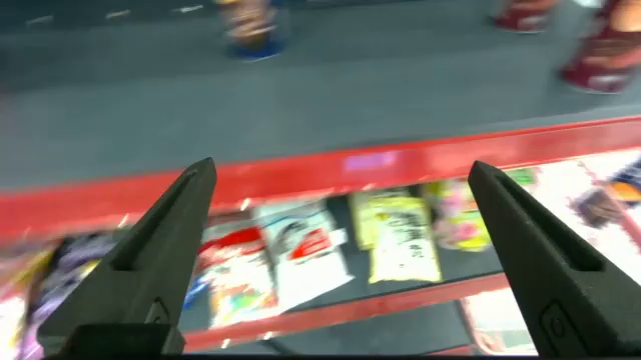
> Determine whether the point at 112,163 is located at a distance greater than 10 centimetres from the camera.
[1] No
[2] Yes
2
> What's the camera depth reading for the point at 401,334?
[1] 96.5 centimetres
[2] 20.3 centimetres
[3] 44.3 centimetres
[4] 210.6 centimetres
1
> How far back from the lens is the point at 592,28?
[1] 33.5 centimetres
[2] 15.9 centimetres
1
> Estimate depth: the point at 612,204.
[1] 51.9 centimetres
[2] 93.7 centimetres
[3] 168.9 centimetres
1
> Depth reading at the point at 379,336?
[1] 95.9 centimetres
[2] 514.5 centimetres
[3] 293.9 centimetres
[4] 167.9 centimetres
1
